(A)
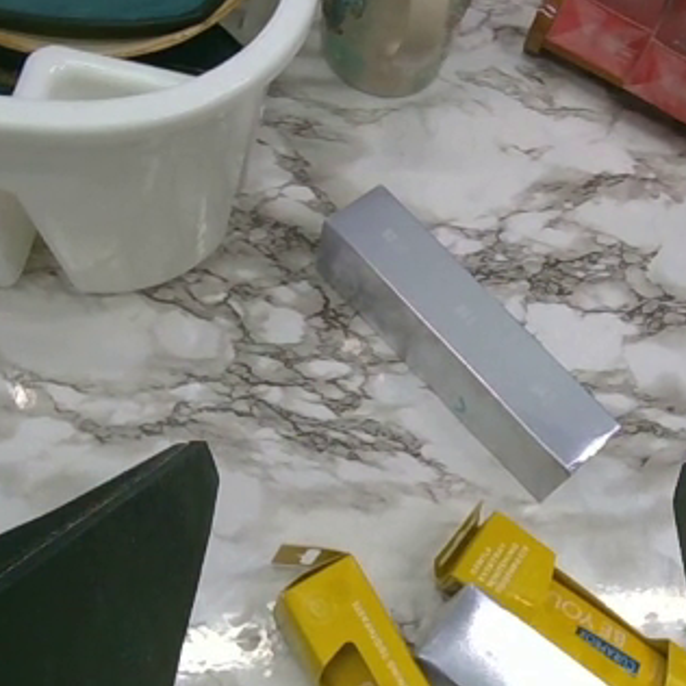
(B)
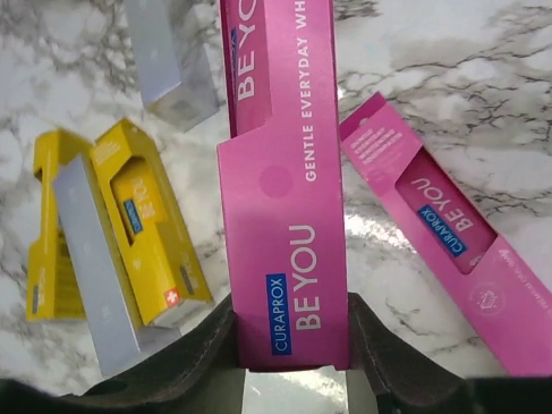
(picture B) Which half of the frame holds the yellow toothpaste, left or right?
Left
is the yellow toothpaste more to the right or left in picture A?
Right
